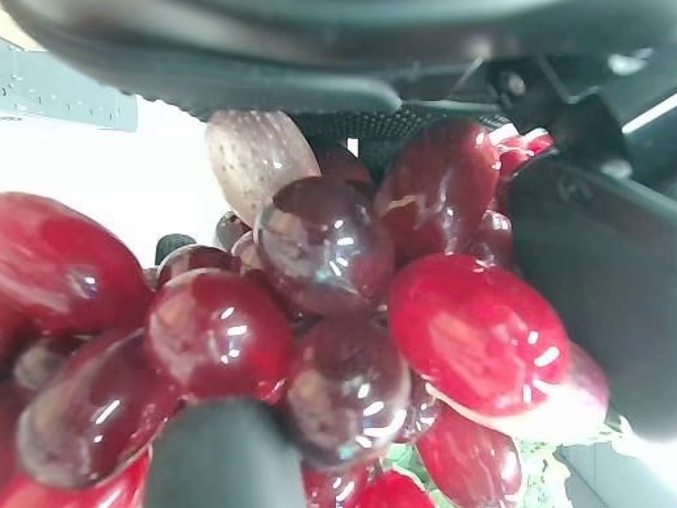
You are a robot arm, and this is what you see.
Query: how far away is the spot at pixel [475, 124] from the camera in this shot
Result: 0.067 m.
Query: What is the distance between the camera and the spot at pixel [57, 389]?
Result: 0.056 m.
Query: Camera distance of the spot at pixel [281, 116]?
Result: 0.068 m.
Query: Let me know the depth of the spot at pixel [660, 268].
Result: 0.046 m.
